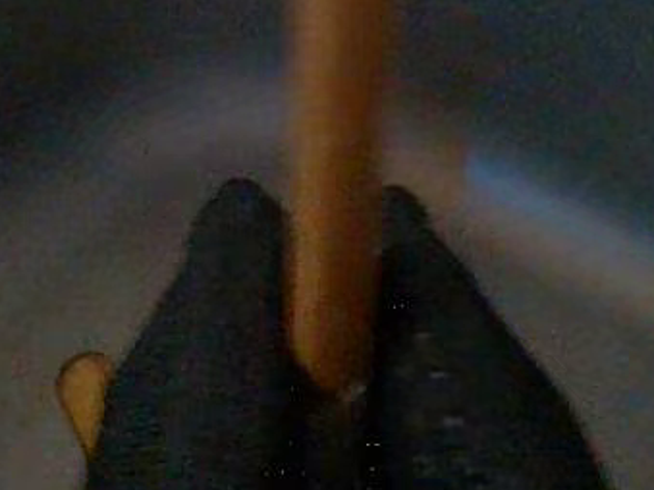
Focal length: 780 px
Along the viewing direction, how far away is the thin wooden chopstick near (336, 35)? Reply in plain English.
The camera is 2.3 inches from the thin wooden chopstick near (336, 35).

If you measured straight from the thin wooden chopstick near (336, 35) to the spot at (504, 199) with a ruler, what would you get? Reply in plain English.
I'd say 9.7 inches.

Between the spot at (228, 390) and the spot at (408, 336), what's the distance? Reply in plain English.
Just about 0.7 inches.

What's the camera's distance to the spot at (319, 413)? Reply in plain English.
The camera is 2.8 inches from the spot at (319, 413).

Give me the range from the camera to the spot at (228, 390). Reply in plain English.
About 2.4 inches from the camera.

What's farther from the viewpoint: the spot at (247, 217) or the spot at (122, 137)? Reply in plain English.
The spot at (122, 137) is further away.

How far off is the spot at (319, 413) from the spot at (247, 217)? Reply in plain English.
Somewhere around 0.8 inches.

